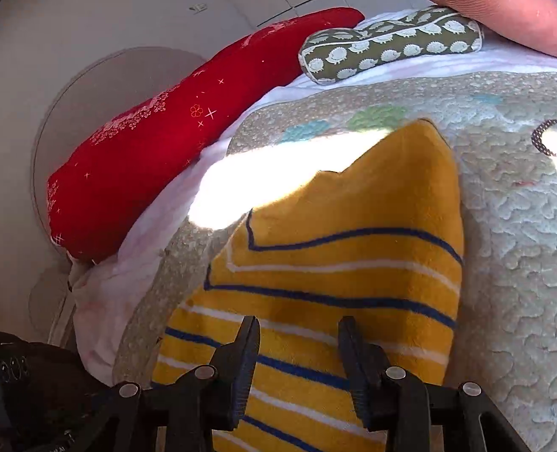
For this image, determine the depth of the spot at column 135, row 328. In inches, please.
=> 12 inches or so.
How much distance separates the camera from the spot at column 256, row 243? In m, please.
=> Roughly 0.19 metres from the viewpoint.
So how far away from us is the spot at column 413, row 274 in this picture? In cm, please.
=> Roughly 11 centimetres from the viewpoint.
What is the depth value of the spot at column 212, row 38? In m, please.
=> The depth is 1.53 metres.
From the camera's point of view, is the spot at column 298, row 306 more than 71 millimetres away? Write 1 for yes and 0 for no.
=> 1
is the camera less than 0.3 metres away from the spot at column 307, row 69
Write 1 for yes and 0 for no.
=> 0
